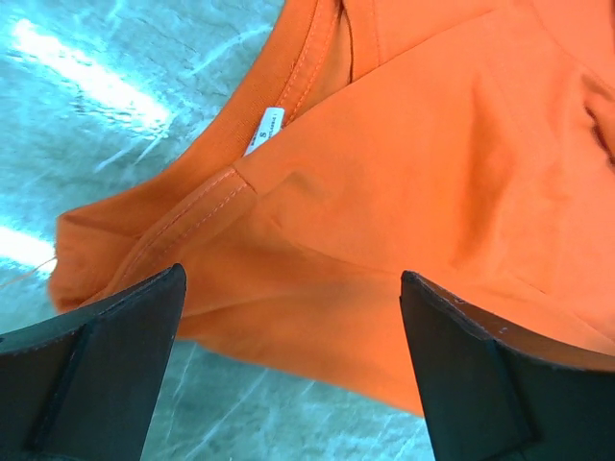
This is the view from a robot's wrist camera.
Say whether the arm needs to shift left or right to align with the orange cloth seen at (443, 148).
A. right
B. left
A. right
